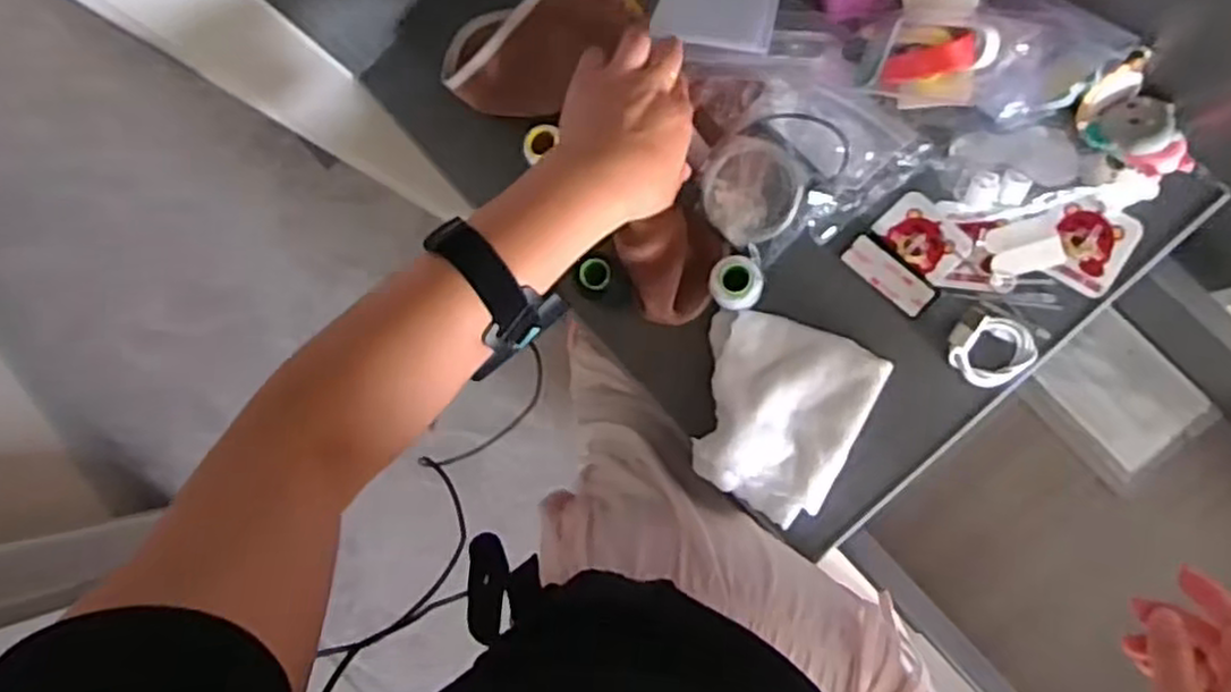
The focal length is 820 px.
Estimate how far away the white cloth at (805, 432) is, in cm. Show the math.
Opposite edges: (841, 336), (752, 510)
Real span ≈ 12.7 cm
Apparent span = √((841 - 752)² + (510 - 336)²) = 195 px
Distance from the camera = focal length · real span / apparent span = 820 · 12.7 / 195 = 53.4 cm
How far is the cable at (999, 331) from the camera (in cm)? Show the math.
Opposite edges: (946, 355), (1038, 355)
Real span ≈ 5.8 cm
Apparent span = 1038 - 946 = 92 px
Distance from the camera = focal length · real span / apparent span = 820 · 5.8 / 92 = 51.7 cm
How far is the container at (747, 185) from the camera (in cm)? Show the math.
Opposite edges: (743, 135), (743, 247)
Real span ≈ 7.2 cm
Apparent span = 247 - 135 = 112 px
Distance from the camera = focal length · real span / apparent span = 820 · 7.2 / 112 = 52.7 cm
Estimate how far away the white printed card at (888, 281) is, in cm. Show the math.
Opposite edges: (850, 246), (926, 306)
Real span ≈ 6.4 cm
Apparent span = √((926 - 850)² + (306 - 246)²) = 97 px
Distance from the camera = focal length · real span / apparent span = 820 · 6.4 / 97 = 54.1 cm
